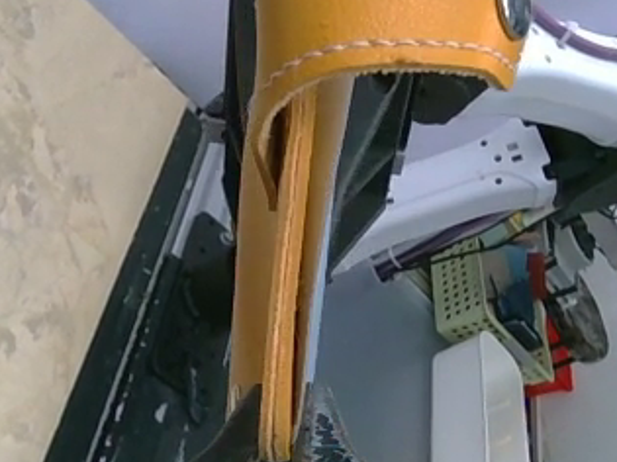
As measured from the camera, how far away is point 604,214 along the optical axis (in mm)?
943

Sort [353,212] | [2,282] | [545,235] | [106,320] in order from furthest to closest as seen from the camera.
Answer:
[545,235] > [106,320] > [2,282] > [353,212]

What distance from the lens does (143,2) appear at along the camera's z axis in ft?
2.724

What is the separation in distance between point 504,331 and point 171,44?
0.559 meters

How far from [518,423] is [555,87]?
0.598m

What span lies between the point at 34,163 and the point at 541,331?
765mm

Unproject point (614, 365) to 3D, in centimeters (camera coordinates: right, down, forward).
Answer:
(125.7, 55.1, 305.7)

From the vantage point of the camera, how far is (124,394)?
595mm

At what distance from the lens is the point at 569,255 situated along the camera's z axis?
1.534 metres

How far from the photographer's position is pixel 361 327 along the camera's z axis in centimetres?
90.9

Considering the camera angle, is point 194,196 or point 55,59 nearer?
point 55,59

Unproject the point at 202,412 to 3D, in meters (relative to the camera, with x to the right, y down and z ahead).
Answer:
(-0.090, 0.154, 0.645)

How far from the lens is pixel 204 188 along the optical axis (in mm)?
805

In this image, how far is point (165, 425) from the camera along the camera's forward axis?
0.612 m

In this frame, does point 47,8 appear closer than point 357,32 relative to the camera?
No

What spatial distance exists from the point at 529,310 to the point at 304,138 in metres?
1.060

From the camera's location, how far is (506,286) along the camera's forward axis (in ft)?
3.763
